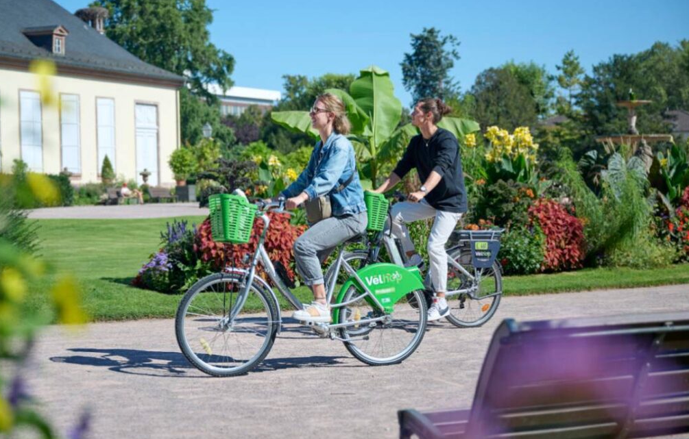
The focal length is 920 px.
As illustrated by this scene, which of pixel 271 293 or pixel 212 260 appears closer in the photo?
pixel 271 293

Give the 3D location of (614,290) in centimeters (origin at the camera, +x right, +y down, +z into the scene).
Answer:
(335, 87, 1143)

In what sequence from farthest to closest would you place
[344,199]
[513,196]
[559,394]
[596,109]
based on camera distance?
[596,109], [513,196], [344,199], [559,394]

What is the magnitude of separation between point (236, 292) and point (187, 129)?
64.3 m

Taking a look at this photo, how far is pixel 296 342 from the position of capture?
782 cm

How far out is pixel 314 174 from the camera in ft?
22.4

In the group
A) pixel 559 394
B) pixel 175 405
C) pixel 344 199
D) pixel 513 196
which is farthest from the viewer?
pixel 513 196

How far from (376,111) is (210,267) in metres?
4.69

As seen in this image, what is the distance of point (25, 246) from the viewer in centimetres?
897

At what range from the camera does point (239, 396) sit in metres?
5.72

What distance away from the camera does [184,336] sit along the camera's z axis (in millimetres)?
6068

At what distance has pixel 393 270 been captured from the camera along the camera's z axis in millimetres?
6858

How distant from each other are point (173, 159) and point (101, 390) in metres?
43.5

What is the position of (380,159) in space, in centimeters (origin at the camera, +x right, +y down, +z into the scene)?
(54, -90, 1377)

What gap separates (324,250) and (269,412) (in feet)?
5.58

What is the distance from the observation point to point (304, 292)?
34.6 ft

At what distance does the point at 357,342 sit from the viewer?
6.92 m

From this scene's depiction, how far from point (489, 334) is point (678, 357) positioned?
4828 millimetres

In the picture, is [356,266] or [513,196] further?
[513,196]

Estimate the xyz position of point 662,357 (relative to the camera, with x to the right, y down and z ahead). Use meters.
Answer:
(1.14, 0.49, 3.31)

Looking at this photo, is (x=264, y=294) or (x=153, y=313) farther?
(x=153, y=313)

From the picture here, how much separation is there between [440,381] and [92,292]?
529 centimetres

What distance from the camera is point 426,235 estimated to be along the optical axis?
1216cm
